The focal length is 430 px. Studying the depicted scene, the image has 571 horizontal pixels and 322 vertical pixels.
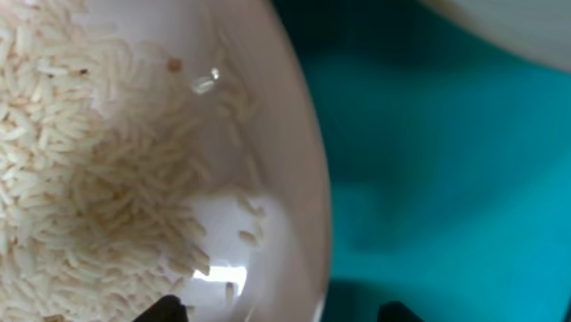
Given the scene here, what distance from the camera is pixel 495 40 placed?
0.301ft

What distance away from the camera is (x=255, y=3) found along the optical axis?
0.086 metres

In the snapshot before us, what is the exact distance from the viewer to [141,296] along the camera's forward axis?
10.8cm

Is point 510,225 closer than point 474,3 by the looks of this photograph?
No

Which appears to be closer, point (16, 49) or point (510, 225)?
point (16, 49)

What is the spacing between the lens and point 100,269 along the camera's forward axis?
10.4cm

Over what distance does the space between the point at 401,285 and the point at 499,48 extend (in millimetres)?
64

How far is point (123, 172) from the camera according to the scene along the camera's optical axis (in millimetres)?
96

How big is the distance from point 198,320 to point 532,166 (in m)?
0.093

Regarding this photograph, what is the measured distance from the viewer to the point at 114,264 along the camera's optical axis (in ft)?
0.339

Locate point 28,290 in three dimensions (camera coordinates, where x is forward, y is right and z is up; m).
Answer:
(0.103, -0.063, -0.032)

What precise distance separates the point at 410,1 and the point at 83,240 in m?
0.091

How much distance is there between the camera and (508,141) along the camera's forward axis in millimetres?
102

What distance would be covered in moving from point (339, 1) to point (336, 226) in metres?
0.053

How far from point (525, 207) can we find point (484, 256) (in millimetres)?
16

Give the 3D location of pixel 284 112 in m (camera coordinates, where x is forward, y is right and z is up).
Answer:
(0.093, 0.000, 0.010)

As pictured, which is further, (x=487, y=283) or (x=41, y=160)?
(x=487, y=283)

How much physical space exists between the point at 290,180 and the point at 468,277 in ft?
0.191

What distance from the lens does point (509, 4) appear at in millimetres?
88

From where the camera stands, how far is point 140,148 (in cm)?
9.4

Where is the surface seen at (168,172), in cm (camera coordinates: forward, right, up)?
(9.7, -2.6, -0.3)
